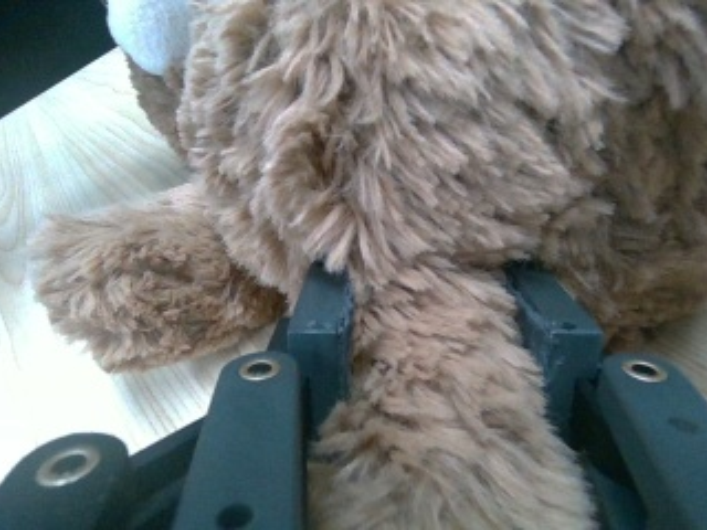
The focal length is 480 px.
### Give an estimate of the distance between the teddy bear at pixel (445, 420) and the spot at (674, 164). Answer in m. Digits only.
0.059

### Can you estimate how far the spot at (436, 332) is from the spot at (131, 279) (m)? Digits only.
0.091

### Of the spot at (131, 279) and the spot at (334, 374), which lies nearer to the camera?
spot at (334, 374)

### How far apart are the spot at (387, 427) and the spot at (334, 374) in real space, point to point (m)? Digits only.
0.011

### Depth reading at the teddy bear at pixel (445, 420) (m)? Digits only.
0.066

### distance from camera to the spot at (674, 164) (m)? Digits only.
0.079

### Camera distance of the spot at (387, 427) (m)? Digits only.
0.067

